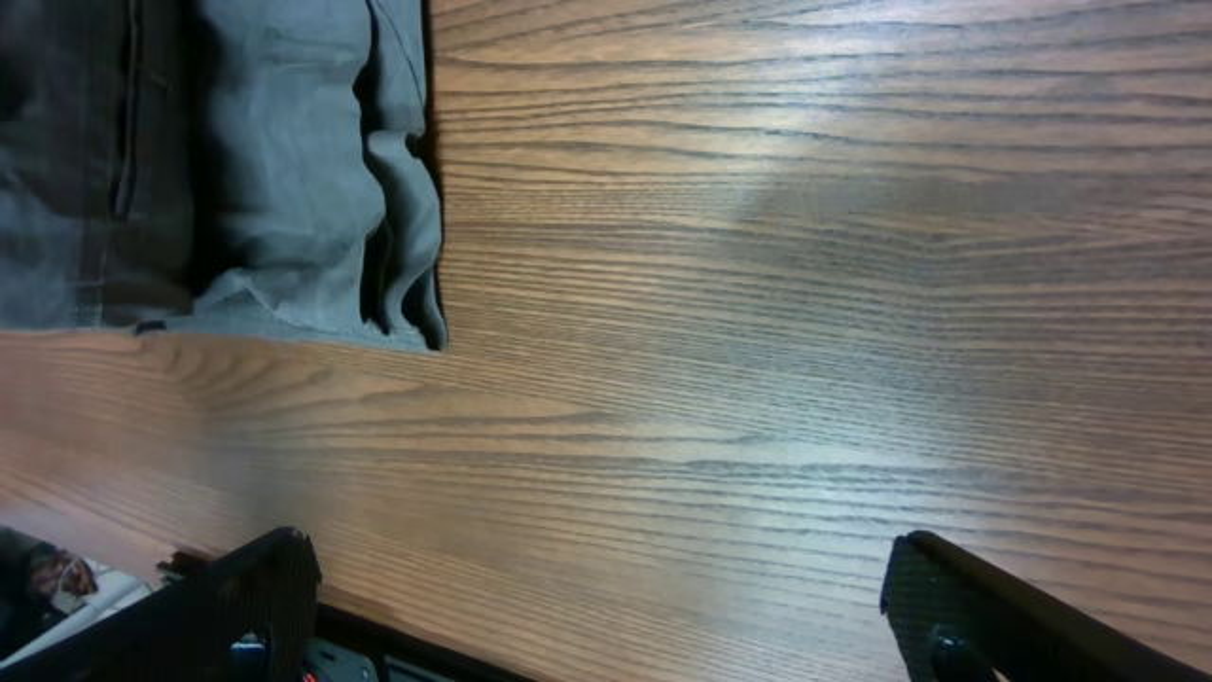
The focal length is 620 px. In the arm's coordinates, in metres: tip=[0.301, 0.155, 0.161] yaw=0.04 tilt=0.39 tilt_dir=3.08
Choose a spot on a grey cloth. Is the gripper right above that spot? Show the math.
Grey cloth: pixel (309, 237)
Where the gripper would land: (768, 274)
Offset right in the image ~ -0.236 m
Offset up in the image ~ -0.006 m (measured in the arm's xy plane; from this camera angle, the point appears above the landing spot)
Image right, in the arm's axes = (cos(yaw), sin(yaw)) = (cos(0.04), sin(0.04)) = (0.999, 0.040)
Image up, in the arm's axes = (-sin(yaw), cos(yaw)) = (-0.040, 0.999)
Move = offset right * image right + offset up * image up = -0.236 * (0.999, 0.040) + (-0.006) * (-0.040, 0.999) = (-0.236, -0.015) m
Goal = tip + move = (0.301, 0.155) + (-0.236, -0.015) = (0.065, 0.140) m
Distance to move = sqrt((-0.236)**2 + (-0.015)**2) = 0.236 m
Lined up (within 0.02 m)? 0.236 >= 0.02, so no
